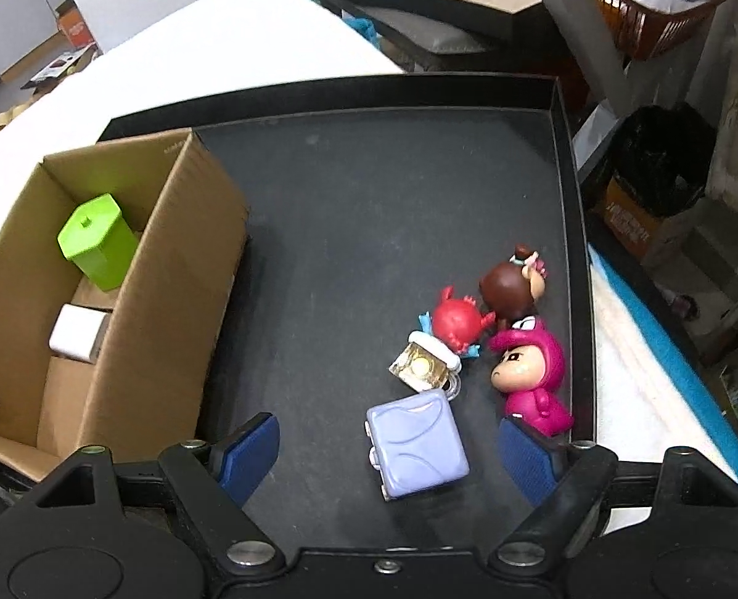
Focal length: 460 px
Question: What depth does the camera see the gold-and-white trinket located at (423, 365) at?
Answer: 24.4 centimetres, roughly.

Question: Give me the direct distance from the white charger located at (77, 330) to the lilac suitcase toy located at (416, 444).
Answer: 25.1 centimetres or so.

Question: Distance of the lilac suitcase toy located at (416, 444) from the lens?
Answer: Estimated at 20.6 centimetres.

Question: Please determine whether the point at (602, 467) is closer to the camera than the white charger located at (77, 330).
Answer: yes

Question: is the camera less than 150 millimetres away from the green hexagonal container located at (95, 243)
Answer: no

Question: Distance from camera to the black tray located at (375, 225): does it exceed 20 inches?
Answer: no

